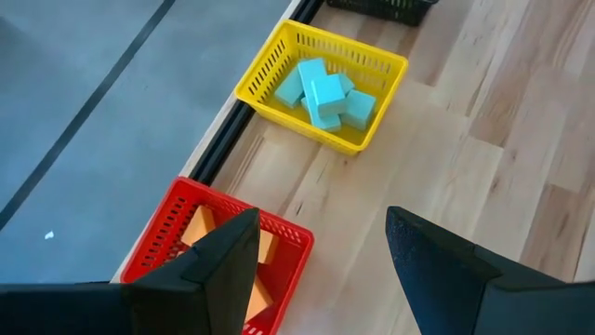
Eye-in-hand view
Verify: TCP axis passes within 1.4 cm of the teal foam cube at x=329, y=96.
no

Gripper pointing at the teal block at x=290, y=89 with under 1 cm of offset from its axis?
no

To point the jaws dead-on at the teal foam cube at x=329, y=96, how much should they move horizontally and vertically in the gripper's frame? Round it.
2 cm to the right and 2 cm up

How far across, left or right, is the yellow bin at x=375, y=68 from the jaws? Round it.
7 cm to the right

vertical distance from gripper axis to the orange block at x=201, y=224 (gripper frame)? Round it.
11 cm down

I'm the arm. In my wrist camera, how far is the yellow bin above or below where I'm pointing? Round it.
5 cm up

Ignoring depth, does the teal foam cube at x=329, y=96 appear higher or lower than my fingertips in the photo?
higher

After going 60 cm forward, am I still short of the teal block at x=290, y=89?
no

